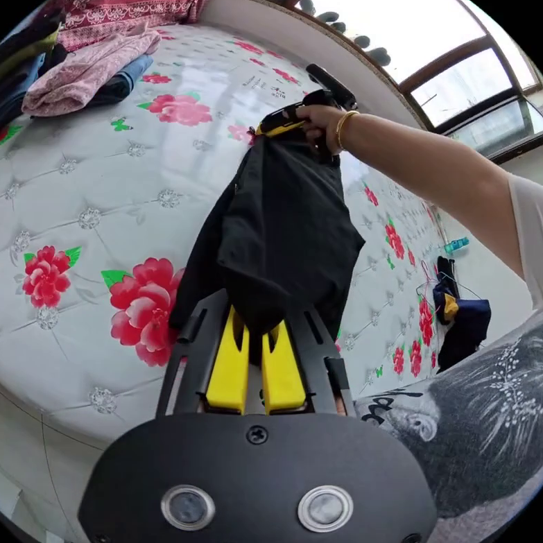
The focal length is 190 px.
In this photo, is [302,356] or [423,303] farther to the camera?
[423,303]

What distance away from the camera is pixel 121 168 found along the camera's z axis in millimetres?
215

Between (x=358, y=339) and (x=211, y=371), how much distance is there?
1.198ft

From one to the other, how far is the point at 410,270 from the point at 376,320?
0.365 meters

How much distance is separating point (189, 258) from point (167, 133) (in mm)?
256

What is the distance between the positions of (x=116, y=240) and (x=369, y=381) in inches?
19.98

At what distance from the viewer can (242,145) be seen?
13.79 inches

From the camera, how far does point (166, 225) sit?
233mm

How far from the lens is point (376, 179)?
0.692 m

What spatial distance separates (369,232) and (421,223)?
791 mm

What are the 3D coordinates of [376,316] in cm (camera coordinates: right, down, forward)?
(24.8, 10.2, 41.3)

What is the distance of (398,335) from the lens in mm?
458

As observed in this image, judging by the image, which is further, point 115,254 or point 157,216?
point 157,216

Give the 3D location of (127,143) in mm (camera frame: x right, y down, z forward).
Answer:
(-233, -218, 228)

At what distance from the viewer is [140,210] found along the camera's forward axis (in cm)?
21.9

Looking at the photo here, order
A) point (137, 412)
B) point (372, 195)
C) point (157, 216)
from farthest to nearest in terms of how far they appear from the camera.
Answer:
1. point (372, 195)
2. point (157, 216)
3. point (137, 412)

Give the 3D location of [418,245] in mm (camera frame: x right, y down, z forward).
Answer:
(700, -131, 779)

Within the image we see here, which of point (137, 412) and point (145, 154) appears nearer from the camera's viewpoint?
point (137, 412)

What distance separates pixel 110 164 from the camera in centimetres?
20.8

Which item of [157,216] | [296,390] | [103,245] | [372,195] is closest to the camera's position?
[296,390]

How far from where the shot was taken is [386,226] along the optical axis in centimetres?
59.3

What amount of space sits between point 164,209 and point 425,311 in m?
0.895

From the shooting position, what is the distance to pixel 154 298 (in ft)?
0.662
